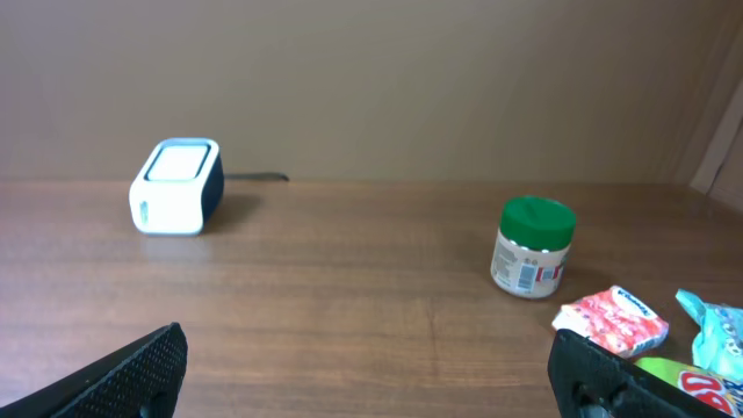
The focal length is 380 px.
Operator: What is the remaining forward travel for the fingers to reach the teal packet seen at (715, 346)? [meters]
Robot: 0.150
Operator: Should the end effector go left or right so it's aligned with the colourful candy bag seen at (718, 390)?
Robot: right
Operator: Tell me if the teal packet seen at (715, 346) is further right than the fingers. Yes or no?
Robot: yes
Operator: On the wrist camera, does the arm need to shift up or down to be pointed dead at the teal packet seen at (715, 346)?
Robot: down
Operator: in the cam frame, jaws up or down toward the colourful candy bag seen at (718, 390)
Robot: down
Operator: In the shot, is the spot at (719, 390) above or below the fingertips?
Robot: below
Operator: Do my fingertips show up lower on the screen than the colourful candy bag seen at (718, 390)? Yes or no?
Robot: no
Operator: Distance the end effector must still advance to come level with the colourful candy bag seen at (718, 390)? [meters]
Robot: 0.106
